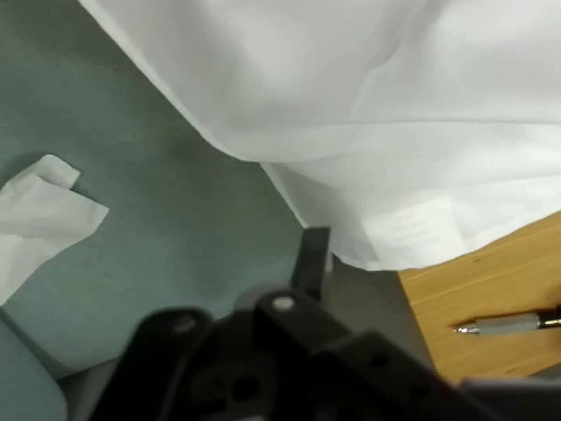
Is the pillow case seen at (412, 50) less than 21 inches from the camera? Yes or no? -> yes
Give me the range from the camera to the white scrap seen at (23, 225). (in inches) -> That's 25.5 inches.
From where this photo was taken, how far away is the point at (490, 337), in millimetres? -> The camera is 486 millimetres from the point at (490, 337).
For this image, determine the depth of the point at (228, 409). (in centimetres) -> 11.9 centimetres.
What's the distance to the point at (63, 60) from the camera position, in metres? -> Maybe 0.582 metres.
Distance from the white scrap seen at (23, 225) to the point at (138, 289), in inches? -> About 6.2 inches, straight-line.
